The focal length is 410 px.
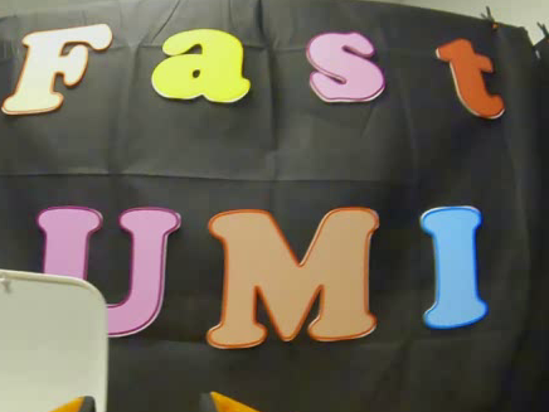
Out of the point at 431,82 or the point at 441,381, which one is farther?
the point at 431,82

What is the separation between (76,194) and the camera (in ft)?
2.475

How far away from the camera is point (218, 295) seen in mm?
744

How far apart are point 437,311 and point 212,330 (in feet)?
1.522

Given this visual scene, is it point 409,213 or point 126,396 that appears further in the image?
point 409,213

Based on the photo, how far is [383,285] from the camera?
0.782 meters

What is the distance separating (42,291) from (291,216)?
56.9cm

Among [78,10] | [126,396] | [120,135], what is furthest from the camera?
[78,10]

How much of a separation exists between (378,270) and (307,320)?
180mm

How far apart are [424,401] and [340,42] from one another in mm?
934

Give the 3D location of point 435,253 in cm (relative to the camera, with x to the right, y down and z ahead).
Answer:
(34.6, 11.0, 79.3)

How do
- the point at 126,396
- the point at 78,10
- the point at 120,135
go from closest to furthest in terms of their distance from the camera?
the point at 126,396, the point at 120,135, the point at 78,10

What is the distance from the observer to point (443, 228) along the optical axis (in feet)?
2.629

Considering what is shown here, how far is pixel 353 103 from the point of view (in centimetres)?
87.3

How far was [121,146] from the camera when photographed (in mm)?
796

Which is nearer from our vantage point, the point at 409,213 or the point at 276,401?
the point at 276,401

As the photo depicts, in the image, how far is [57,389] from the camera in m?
0.267

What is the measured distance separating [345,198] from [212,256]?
30.1 cm

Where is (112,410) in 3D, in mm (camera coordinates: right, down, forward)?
(-290, 472, 656)

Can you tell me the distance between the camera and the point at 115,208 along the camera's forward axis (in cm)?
75.9

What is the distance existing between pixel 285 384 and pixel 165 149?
1.975 ft

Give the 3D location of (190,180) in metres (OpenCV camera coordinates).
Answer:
(-0.169, -0.058, 0.794)

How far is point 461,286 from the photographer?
2.513 ft
